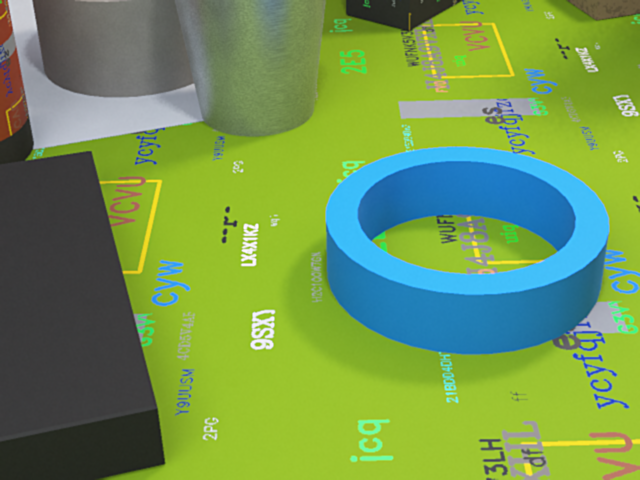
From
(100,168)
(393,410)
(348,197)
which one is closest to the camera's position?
(393,410)

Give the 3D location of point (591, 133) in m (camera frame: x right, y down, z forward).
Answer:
(0.120, -0.047, 0.486)

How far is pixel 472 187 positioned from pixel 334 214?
6.6 cm

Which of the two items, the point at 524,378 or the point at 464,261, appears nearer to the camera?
the point at 524,378

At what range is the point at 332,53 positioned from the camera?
0.57 meters

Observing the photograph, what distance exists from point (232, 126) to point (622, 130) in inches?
6.80

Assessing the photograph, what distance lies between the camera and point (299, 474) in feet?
1.03

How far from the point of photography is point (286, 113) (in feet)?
1.60

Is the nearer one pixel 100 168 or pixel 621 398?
pixel 621 398

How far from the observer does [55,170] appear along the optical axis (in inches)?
16.62

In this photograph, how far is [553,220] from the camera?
1.334 feet

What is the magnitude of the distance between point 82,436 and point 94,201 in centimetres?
12.0

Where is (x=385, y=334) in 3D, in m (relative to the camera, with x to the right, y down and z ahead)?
(0.022, 0.031, 0.367)

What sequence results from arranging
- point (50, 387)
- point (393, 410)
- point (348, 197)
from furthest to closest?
1. point (348, 197)
2. point (393, 410)
3. point (50, 387)

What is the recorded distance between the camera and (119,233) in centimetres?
42.6

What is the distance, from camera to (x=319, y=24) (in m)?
0.48

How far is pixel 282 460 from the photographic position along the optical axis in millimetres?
320

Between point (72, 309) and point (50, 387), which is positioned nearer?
point (50, 387)

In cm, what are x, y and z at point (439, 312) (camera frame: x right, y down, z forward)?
(3.8, 2.3, 35.1)

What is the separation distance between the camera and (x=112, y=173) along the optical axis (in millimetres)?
466

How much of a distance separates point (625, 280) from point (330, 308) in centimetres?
10.6

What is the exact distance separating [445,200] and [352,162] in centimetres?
5.7

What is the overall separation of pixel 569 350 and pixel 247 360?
105 mm
